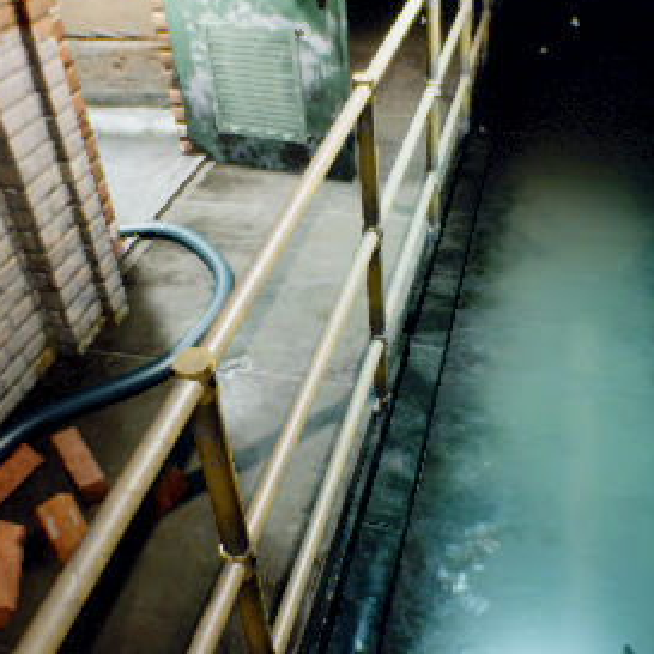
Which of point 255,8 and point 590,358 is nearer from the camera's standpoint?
point 255,8

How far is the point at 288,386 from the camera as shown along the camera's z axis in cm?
304

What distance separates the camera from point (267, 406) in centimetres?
296

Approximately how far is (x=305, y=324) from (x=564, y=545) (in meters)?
1.54

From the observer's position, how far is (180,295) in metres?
3.57

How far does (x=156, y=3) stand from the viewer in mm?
4109

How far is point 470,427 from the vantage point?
13.6 feet

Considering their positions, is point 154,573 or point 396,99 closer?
point 154,573

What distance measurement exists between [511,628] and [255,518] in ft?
6.64

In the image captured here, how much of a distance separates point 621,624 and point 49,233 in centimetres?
278

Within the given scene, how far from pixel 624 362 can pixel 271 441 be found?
8.14ft

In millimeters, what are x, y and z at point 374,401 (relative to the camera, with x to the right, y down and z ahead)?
(180, 271, 2944)

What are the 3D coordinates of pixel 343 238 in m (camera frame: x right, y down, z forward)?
(0.08, -0.46, 3.84)

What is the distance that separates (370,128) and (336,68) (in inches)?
68.6

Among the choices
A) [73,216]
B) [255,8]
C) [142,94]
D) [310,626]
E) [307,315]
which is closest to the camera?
[310,626]

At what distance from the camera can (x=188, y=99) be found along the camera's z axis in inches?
173

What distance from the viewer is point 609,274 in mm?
5066

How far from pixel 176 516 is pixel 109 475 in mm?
331

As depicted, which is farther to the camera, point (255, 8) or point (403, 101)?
point (403, 101)

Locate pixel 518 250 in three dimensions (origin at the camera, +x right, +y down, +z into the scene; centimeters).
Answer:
(134, -55, 536)

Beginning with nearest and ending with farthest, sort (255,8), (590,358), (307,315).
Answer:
(307,315) < (255,8) < (590,358)

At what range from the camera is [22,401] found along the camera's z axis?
3.09m

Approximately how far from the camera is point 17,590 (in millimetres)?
2363
